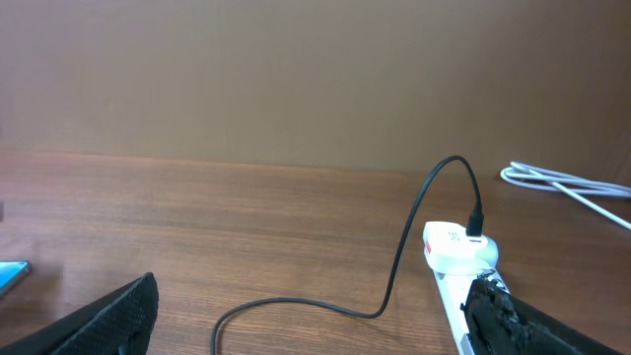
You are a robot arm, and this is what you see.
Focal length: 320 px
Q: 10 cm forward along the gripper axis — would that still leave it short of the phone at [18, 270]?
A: yes
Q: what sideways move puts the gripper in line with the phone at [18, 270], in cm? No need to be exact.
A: 33 cm to the left to line up with the phone at [18, 270].
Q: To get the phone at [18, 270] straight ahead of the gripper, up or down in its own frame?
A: In the gripper's own frame, the vertical direction toward the phone at [18, 270] is down.
